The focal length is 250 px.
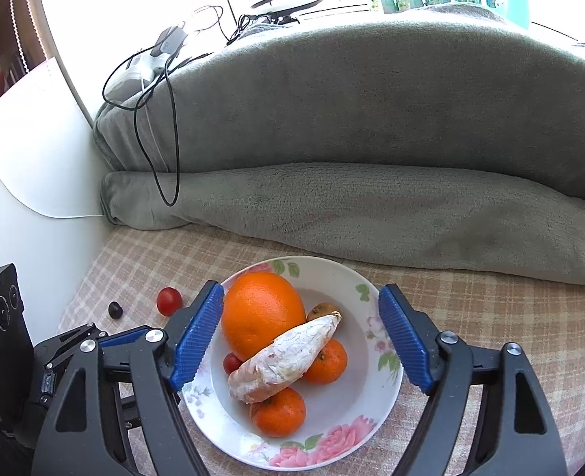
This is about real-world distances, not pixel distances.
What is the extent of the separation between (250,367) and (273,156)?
0.661 ft

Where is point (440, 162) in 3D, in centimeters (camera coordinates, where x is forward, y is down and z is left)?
(18.0, -6.3, -12.7)

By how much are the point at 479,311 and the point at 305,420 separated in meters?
0.17

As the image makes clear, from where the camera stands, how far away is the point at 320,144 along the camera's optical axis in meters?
0.22

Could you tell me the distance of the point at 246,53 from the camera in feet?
0.56

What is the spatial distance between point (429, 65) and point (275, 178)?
0.578ft

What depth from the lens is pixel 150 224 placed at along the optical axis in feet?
1.22

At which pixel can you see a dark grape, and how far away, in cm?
(115, 308), 27.6 cm

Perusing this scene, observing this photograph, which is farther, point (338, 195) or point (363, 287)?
point (338, 195)

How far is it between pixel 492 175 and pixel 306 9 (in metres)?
0.62

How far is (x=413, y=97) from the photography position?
0.15m

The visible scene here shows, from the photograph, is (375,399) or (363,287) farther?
(363,287)

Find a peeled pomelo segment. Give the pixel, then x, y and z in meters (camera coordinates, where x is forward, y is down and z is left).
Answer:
(285, 359), at (0.133, 0.070, 0.004)

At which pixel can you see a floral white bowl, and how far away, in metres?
(380, 402), 0.133 metres

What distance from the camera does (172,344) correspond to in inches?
2.83

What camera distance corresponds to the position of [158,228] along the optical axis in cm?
37.1

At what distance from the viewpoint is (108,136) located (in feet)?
1.12

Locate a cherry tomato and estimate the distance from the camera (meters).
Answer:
[230, 363], 0.184 meters

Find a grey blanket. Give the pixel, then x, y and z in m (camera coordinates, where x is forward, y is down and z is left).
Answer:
(380, 167), at (0.204, -0.061, -0.077)

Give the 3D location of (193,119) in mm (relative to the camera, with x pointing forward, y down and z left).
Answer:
(250, -135, 115)

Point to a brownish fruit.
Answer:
(321, 311)

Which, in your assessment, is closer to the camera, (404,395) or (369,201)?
(404,395)

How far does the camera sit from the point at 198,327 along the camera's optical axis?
0.09 metres
